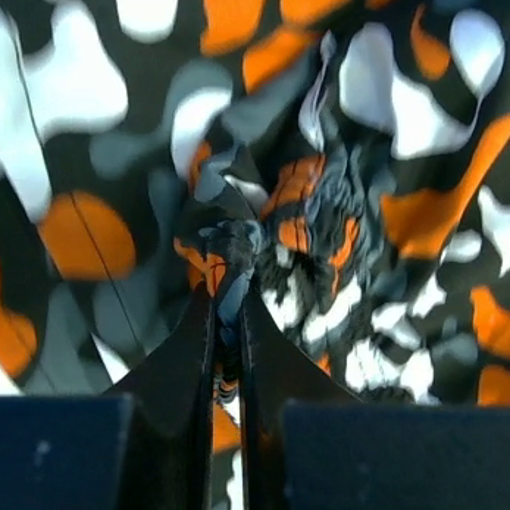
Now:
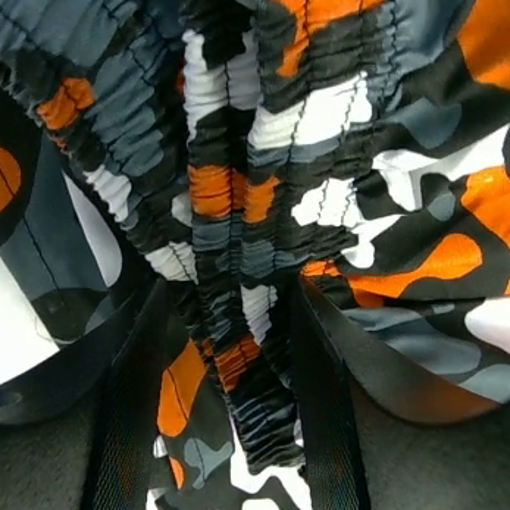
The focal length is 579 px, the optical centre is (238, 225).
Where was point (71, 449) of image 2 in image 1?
on the gripper
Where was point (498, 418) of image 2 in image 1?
on the gripper
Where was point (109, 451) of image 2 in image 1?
on the gripper
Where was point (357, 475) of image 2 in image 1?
on the gripper
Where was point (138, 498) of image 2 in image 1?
on the gripper
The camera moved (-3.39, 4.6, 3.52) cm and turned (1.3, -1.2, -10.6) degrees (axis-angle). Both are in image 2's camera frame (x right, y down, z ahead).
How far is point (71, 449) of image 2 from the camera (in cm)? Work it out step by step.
Match in image 1: it moves with the camera, so can't triangulate
Estimated depth ≈ 6.3 cm
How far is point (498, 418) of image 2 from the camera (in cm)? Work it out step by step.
Match in image 1: it moves with the camera, so can't triangulate
Estimated depth ≈ 4.1 cm
